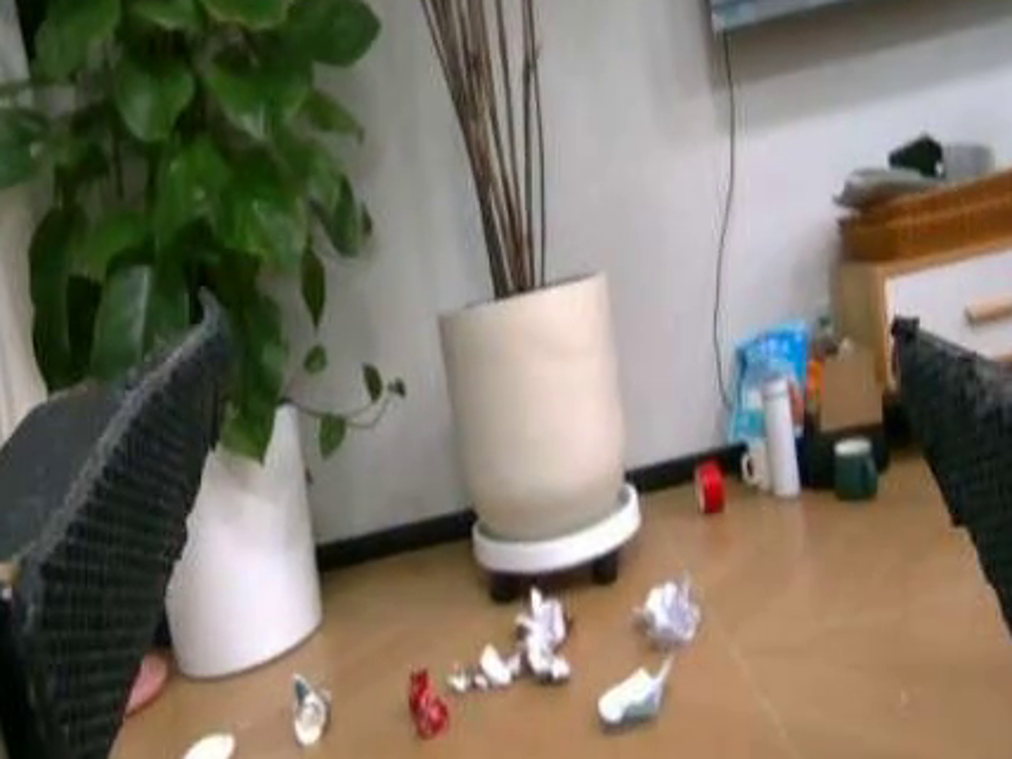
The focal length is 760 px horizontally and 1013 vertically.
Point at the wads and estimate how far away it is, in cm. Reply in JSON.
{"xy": [639, 696], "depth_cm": 115.4}
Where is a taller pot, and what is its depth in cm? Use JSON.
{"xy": [540, 419], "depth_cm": 158.9}
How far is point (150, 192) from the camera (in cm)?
153.8
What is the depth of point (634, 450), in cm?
211.8
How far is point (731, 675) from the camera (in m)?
1.218
